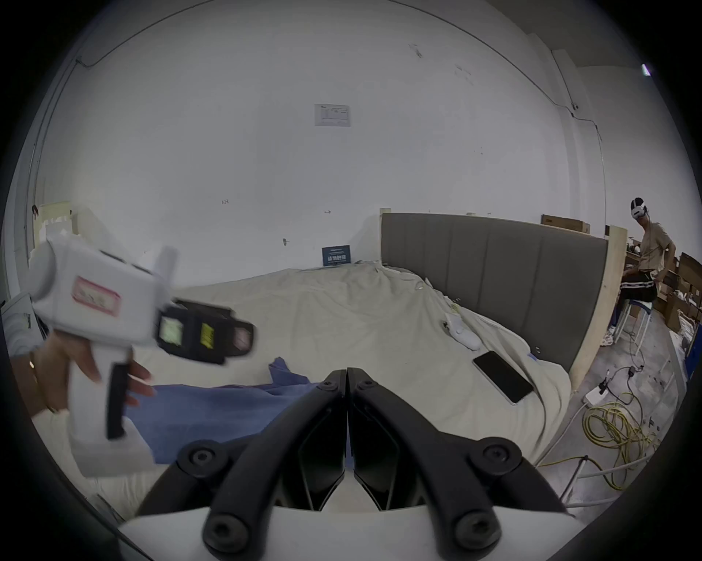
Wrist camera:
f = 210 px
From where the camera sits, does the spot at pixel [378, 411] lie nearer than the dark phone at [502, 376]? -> Yes
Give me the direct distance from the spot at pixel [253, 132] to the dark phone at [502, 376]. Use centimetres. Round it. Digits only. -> 152
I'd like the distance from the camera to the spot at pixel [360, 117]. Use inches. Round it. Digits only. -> 42
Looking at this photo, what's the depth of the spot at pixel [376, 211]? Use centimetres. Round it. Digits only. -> 129
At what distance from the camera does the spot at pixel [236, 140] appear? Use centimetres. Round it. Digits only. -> 91
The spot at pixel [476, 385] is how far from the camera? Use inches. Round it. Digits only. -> 13
